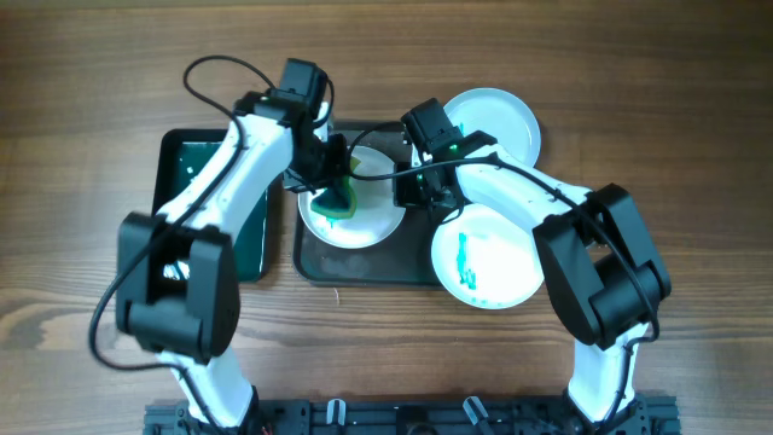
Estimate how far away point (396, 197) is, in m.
0.832
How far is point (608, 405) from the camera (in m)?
0.642
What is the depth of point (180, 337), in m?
0.474
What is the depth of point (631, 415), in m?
0.687
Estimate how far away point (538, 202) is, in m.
0.535
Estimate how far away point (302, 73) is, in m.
0.685
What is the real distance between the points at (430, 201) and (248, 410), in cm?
38.6
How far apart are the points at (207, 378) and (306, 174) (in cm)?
31.0
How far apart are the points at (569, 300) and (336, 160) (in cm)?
40.0
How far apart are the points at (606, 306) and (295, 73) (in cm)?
44.8
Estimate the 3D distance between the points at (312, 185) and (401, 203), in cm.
13.8
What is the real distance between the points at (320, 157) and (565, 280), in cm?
38.5
